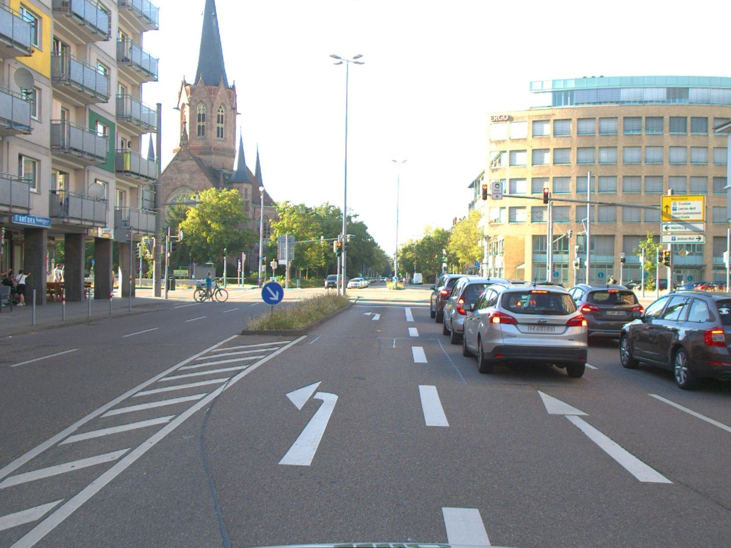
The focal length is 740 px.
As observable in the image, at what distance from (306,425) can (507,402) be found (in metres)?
3.27

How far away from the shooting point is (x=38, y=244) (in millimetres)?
30882

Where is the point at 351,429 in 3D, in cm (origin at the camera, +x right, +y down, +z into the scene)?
(-15, 154, 766)

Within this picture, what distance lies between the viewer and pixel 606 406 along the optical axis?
9613 millimetres

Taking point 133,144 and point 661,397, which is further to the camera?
point 133,144

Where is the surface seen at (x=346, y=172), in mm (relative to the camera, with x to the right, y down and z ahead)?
(-1175, -6049, 45940)

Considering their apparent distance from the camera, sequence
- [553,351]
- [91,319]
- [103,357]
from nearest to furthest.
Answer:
1. [553,351]
2. [103,357]
3. [91,319]

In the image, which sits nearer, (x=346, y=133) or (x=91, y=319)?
(x=91, y=319)

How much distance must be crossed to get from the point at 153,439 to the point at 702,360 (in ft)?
26.5

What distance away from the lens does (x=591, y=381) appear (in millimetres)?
12002

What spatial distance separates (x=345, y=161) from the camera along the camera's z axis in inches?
1805

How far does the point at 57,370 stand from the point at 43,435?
5416 mm

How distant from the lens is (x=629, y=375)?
13.0 m

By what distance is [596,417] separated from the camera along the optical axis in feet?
28.9

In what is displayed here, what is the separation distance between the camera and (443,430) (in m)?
7.72

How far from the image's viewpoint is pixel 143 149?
4258 cm

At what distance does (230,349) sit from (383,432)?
859cm

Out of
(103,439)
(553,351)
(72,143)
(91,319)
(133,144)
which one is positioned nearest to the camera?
(103,439)

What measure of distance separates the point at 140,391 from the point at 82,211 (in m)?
24.9

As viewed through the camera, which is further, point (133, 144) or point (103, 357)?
point (133, 144)

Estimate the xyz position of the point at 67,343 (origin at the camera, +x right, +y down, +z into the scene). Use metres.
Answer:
(-6.96, 1.55, 17.16)

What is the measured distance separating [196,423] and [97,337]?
12330 millimetres

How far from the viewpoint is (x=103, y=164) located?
3443 cm
